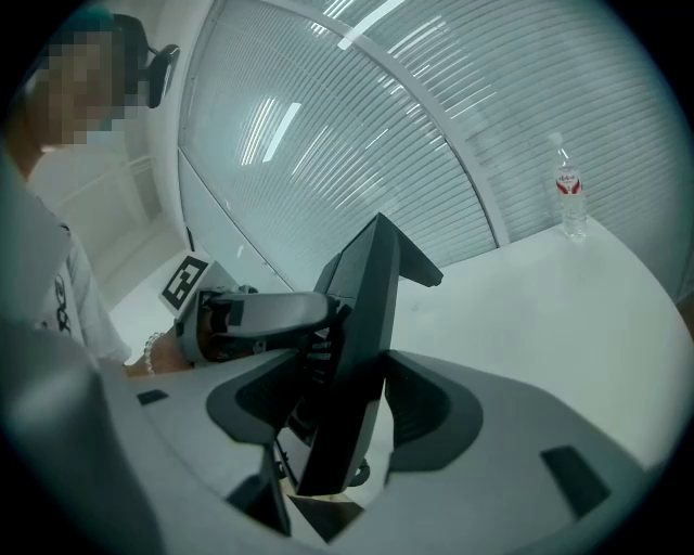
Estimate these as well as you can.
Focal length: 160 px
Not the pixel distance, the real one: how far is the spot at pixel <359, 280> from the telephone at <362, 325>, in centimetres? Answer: Approximately 3.2 centimetres
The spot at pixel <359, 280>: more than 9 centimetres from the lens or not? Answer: Yep
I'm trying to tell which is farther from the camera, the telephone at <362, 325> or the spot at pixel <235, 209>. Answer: The spot at pixel <235, 209>
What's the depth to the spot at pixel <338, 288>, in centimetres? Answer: Approximately 13.3 centimetres
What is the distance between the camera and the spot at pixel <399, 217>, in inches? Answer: Approximately 20.0 inches
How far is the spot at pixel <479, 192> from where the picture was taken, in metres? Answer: Approximately 0.319 metres
